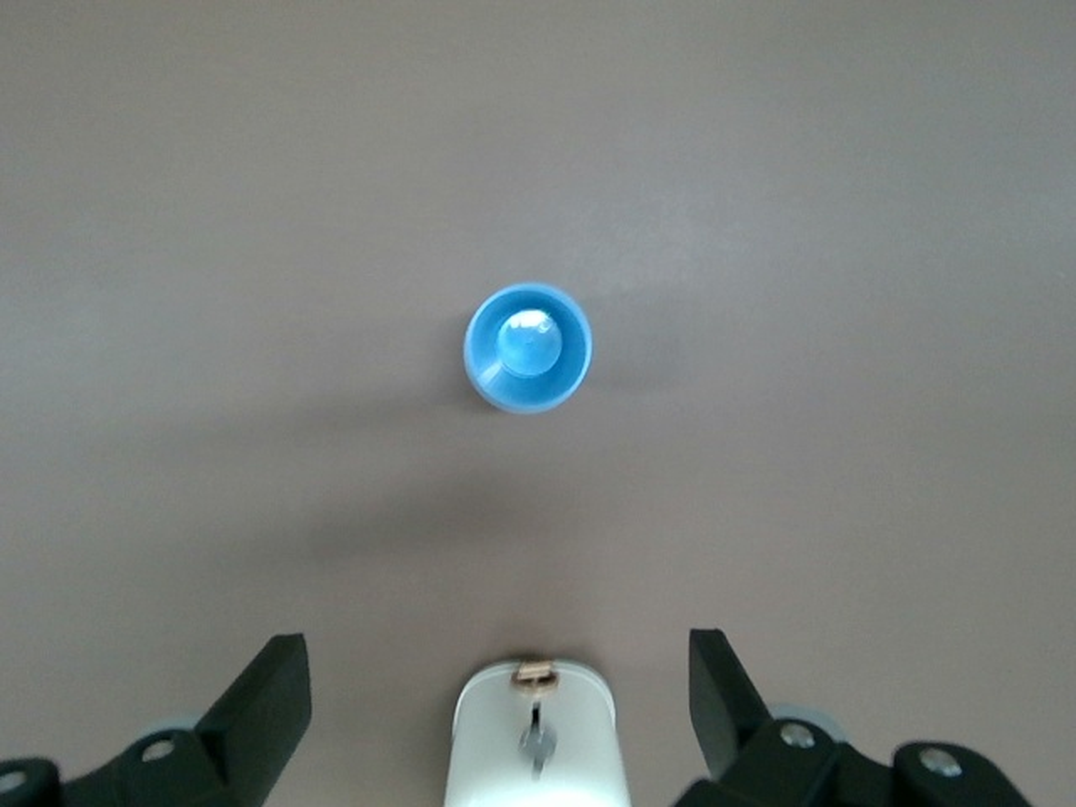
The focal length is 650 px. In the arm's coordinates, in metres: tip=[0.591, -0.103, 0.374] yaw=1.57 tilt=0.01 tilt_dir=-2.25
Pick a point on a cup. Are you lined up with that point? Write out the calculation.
Cup: at (528, 347)
Going straight down, the gripper lands at: (529, 429)
Gap right in the picture ≈ 0.001 m
Gap up in the picture ≈ 0.068 m
Picture right, in the arm's axes = (cos(yaw), sin(yaw)) = (cos(1.57), sin(1.57)) = (0.001, 1.000)
Picture up, in the arm's axes = (-sin(yaw), cos(yaw)) = (-1.000, 0.001)
Move = gap right × picture right + gap up × picture up = 0.001 × (0.001, 1.000) + 0.068 × (-1.000, 0.001) = (-0.068, 0.001) m
New position = tip + move = (0.591, -0.103) + (-0.068, 0.001) = (0.523, -0.102) m
Length of the move = √((-0.068)² + 0.001²) = 0.068 m
Lined up (within 0.02 m)? 0.068 ≥ 0.02, so no
